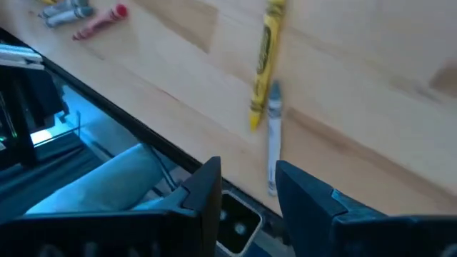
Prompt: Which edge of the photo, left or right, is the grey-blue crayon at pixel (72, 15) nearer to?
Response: left

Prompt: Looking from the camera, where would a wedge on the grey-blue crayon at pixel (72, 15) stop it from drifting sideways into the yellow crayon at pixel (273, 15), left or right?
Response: right

